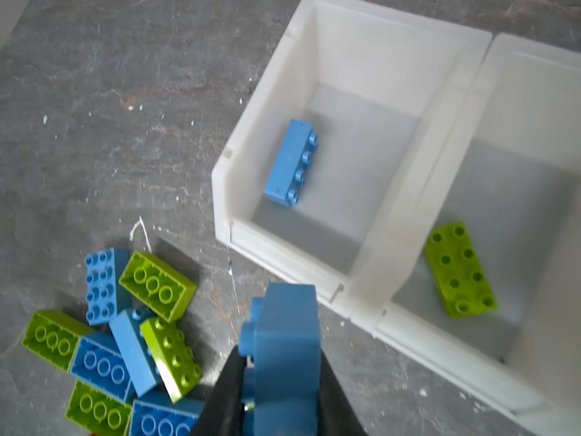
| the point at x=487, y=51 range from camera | 14.2 cm |
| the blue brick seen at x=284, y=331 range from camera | 7.0 cm |
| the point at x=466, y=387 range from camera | 15.8 cm |
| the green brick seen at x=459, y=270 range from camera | 18.1 cm |
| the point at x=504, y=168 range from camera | 19.8 cm |
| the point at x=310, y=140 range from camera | 20.3 cm |
